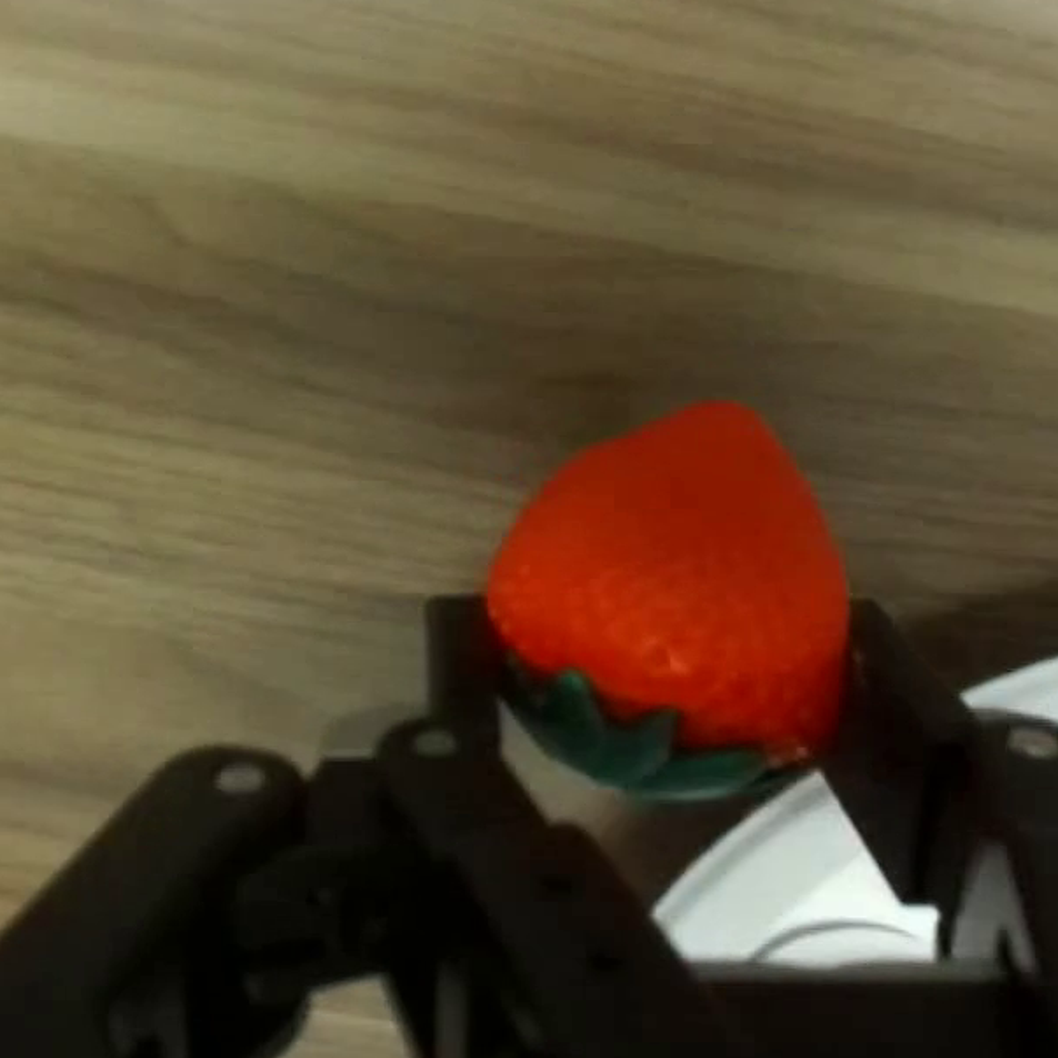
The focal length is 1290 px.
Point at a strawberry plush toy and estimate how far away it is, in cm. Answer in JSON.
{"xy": [671, 576], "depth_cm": 14.4}
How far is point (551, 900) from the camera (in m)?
0.094
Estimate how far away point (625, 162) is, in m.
0.171
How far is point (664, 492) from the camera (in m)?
0.149
